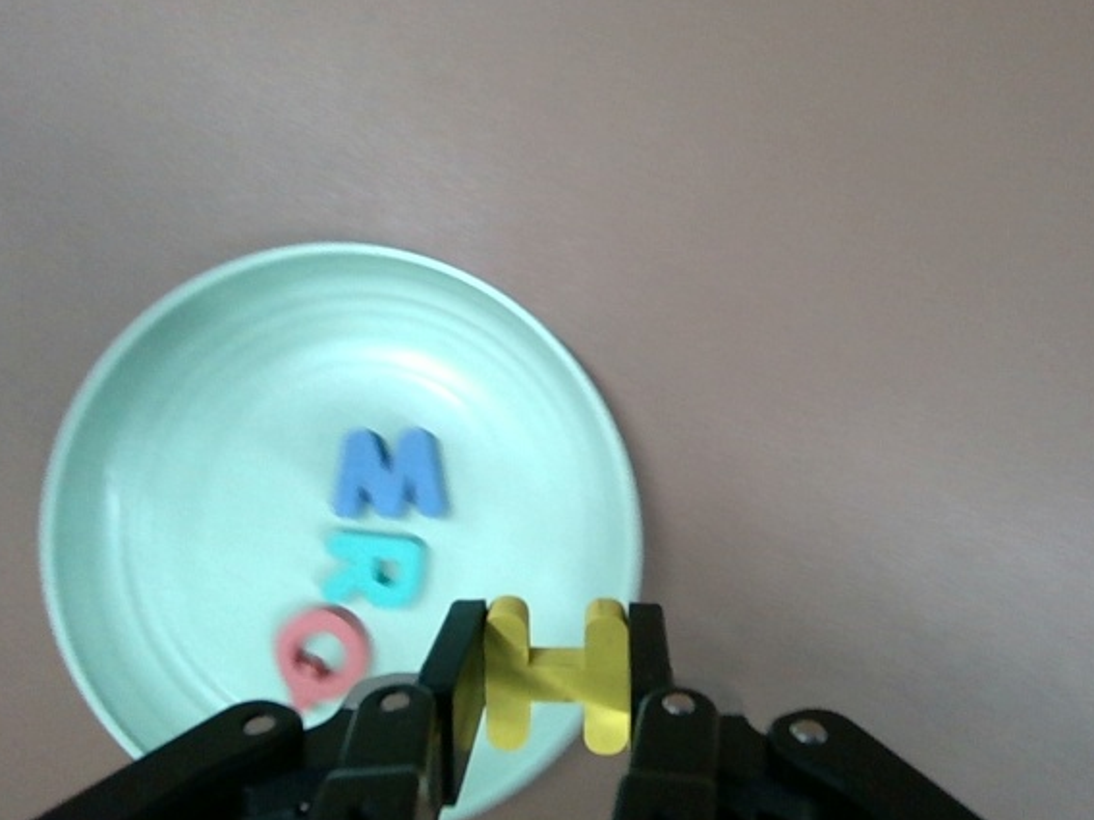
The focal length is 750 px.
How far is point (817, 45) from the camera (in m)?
0.272
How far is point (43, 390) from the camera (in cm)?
27.3
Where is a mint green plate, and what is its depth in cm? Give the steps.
Location: (191, 521)
Endpoints: (41, 542), (603, 403)
Span in the image = sqrt((603 - 41)**2 + (542 - 403)**2) = 579 px
Real span ~ 19.4 cm
Distance from the camera = focal length * real span / span in the image = 750 * 19.4 / 579 = 25.1 cm
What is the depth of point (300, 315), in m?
0.261
